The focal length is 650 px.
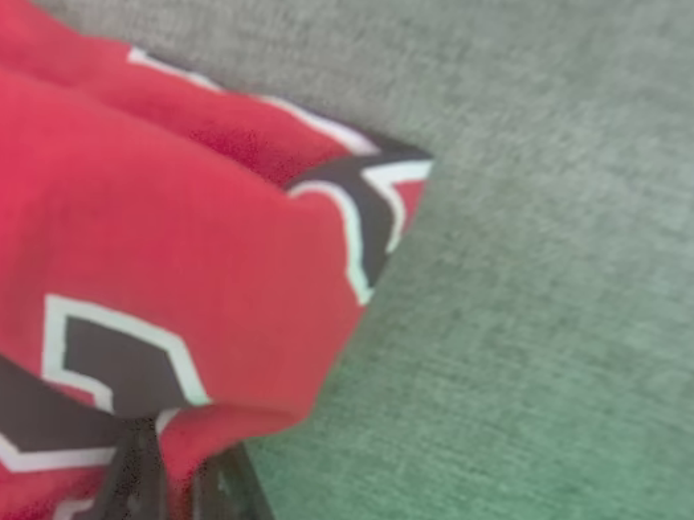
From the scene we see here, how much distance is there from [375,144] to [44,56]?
0.154ft

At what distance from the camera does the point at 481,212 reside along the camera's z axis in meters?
0.10

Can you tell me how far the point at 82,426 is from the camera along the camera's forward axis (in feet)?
0.27

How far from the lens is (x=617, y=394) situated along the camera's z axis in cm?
9.8

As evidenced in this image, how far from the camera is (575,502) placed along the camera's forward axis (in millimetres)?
97

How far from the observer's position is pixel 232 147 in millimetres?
85

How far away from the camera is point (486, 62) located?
9.8 cm

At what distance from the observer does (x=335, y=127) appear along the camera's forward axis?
9.3 cm

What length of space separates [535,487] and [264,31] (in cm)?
7.4

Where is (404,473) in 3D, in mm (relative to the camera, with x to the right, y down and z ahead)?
(8, 31, 96)

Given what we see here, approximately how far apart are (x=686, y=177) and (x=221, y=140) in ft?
0.20

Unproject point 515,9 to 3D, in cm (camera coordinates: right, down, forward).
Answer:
(2.2, -3.3, 9.9)

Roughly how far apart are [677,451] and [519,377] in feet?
0.07

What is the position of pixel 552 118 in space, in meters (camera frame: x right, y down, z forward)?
(0.026, -0.018, 0.099)

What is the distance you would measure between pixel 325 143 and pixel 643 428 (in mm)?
57

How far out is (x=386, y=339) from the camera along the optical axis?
9.6cm

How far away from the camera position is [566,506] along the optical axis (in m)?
0.10
